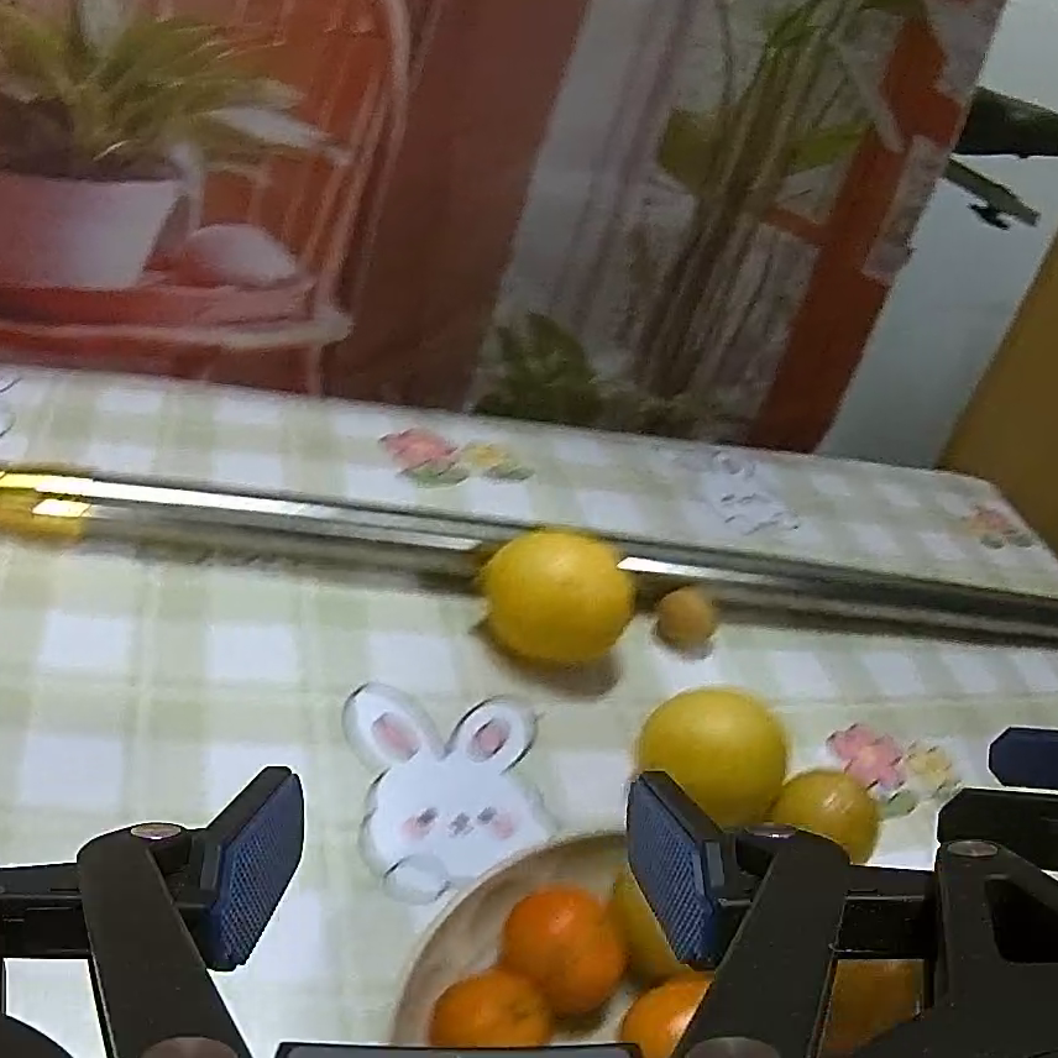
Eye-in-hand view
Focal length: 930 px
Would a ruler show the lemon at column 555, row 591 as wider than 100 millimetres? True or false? false
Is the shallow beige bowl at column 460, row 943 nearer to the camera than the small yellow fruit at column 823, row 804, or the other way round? the shallow beige bowl
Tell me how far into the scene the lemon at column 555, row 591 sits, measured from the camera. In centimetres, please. 36.2 centimetres
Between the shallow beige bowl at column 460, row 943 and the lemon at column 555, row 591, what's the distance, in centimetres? 15.0 centimetres
